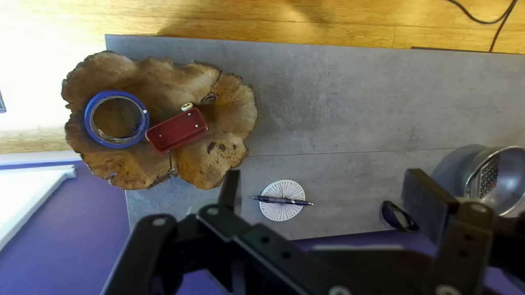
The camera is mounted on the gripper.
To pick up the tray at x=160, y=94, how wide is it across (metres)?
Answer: 0.293 metres
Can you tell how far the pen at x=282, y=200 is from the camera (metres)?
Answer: 0.662 metres
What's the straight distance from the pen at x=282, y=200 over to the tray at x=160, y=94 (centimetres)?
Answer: 33.6 centimetres
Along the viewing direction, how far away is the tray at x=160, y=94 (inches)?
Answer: 20.4 inches
